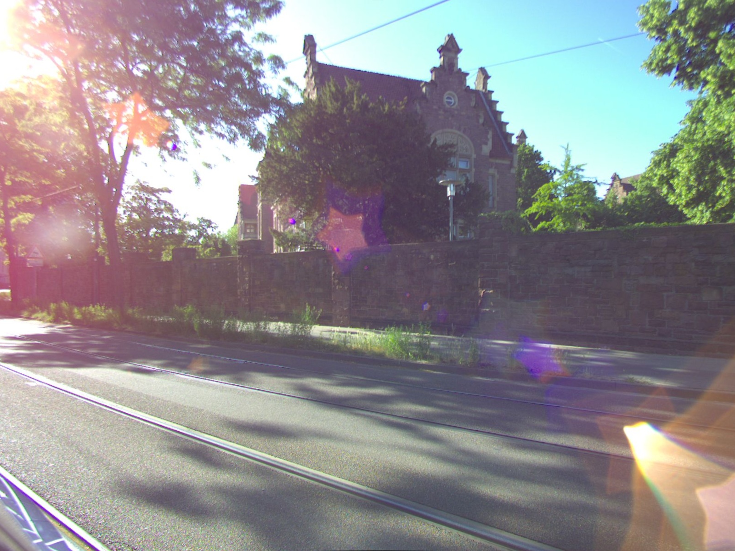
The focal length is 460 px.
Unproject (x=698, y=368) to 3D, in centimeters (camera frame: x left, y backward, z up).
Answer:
(-508, -689, -139)

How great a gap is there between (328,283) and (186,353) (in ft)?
15.7

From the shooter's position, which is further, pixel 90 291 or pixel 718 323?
pixel 90 291

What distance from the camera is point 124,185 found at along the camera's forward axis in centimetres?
1554

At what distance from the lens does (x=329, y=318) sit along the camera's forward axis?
13850 mm

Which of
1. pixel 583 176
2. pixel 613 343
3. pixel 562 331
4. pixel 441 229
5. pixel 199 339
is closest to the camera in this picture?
pixel 613 343

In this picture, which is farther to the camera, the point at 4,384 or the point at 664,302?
the point at 664,302

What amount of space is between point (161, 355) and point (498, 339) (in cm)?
746

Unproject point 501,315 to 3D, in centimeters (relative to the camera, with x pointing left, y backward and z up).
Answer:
(-302, -1021, -88)

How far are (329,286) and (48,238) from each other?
36.8 m

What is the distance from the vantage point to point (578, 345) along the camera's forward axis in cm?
912

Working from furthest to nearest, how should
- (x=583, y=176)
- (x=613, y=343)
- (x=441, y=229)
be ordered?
(x=583, y=176), (x=441, y=229), (x=613, y=343)

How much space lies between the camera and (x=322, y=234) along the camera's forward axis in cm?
2103

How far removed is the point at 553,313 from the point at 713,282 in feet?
9.28

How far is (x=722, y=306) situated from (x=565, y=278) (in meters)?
2.65

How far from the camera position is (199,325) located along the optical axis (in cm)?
1180

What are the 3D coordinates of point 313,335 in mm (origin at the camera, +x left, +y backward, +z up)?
(1203, -10309, -1313)

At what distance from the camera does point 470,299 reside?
10.8 metres

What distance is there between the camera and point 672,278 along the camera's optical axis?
8178 mm

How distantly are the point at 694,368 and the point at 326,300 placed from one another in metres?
9.46

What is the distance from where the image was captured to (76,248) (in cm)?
5951

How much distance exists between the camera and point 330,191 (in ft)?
60.0

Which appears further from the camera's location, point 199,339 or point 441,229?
point 441,229
